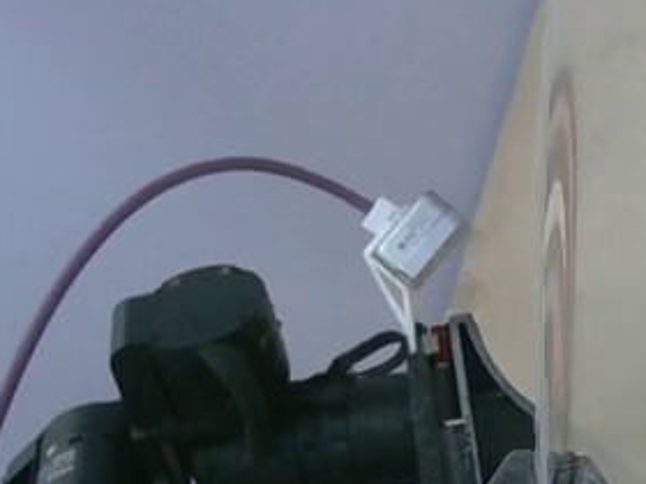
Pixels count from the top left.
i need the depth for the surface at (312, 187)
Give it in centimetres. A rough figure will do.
87 centimetres

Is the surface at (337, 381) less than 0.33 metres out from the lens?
no

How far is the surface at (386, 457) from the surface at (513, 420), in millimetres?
66 millimetres

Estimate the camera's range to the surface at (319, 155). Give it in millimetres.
865 millimetres

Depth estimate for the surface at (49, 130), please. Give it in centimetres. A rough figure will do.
81 centimetres

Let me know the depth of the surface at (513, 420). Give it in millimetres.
439 millimetres

